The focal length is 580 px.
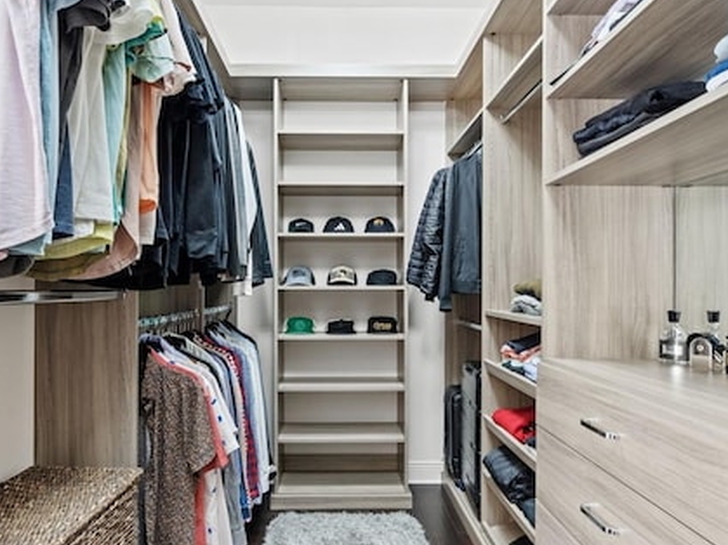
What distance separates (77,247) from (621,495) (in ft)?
3.81

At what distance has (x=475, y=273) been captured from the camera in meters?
2.58

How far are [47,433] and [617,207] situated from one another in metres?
1.76

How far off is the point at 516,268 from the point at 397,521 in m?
1.30

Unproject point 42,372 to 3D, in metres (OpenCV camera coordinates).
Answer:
(-0.91, 0.28, 1.61)

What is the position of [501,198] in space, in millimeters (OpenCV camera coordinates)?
(574, -308, 2480)

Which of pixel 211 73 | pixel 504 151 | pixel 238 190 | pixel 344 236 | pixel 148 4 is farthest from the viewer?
pixel 344 236

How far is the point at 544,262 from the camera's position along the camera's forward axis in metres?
1.77

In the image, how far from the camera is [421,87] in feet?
10.5

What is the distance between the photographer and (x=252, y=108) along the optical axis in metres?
3.40

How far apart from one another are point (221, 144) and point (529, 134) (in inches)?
52.4

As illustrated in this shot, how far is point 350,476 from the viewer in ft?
10.2

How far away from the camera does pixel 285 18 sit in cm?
342

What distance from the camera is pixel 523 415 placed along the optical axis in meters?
2.14

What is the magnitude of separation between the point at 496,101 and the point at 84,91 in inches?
71.3

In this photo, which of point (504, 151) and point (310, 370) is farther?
point (310, 370)

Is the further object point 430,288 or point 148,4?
point 430,288

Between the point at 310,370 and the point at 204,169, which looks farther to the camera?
the point at 310,370

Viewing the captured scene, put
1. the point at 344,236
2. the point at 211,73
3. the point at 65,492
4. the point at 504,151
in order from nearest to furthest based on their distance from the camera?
1. the point at 65,492
2. the point at 211,73
3. the point at 504,151
4. the point at 344,236

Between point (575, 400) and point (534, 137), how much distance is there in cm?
140

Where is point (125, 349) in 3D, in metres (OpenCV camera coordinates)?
(-0.66, 0.22, 1.59)

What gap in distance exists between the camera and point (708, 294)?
1674mm

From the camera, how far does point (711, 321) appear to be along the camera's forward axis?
159 centimetres
